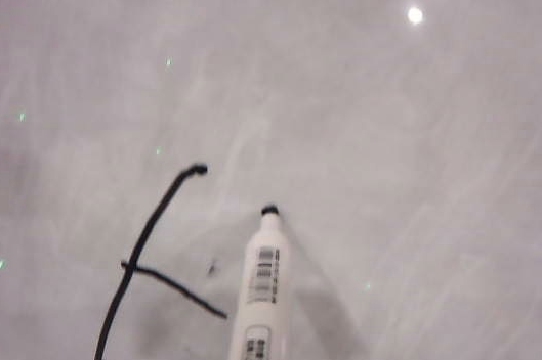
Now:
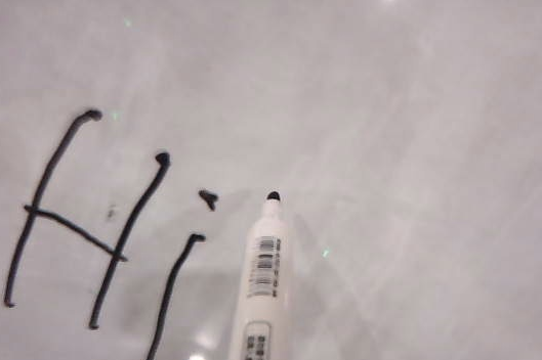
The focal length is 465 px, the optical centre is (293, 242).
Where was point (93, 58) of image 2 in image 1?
[201, 110]
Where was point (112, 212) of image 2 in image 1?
[214, 268]
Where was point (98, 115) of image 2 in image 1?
[204, 168]
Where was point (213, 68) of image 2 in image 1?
[328, 115]
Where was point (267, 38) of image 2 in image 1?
[389, 82]
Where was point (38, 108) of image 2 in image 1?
[141, 163]
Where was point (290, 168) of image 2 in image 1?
[410, 218]
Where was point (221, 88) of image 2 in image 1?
[337, 136]
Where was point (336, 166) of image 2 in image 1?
[462, 215]
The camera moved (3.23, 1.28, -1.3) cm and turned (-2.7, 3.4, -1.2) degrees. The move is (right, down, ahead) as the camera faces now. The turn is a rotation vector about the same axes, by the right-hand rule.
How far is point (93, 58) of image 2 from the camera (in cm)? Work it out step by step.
Same point in image 1: (201, 110)
Lens distortion: small
With the camera's turn undone = (201, 110) rotated by (2.7, -3.4, 1.2) degrees = (173, 82)
Parallax in x = 173 - 93 = 80 px
Pixels from centre = 173 - 293 = -120 px
Depth = (focal length × move right - pixels from centre × move ahead) / parallax = (465 × 3.23 - (-120) × (-1.3)) / 80 = (1501.95 - 156) / 80 = 1345.95 / 80 = 16.8 cm
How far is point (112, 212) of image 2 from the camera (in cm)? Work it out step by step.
Same point in image 1: (214, 268)
Lens distortion: small
With the camera's turn undone = (214, 268) rotated by (2.7, -3.4, 1.2) degrees = (185, 244)
Parallax in x = 185 - 112 = 73 px
Pixels from centre = 185 - 293 = -108 px
Depth = (focal length × move right - pixels from centre × move ahead) / parallax = (465 × 3.23 - (-108) × (-1.3)) / 73 = (1501.95 - 140.4) / 73 = 1361.55 / 73 = 18.7 cm
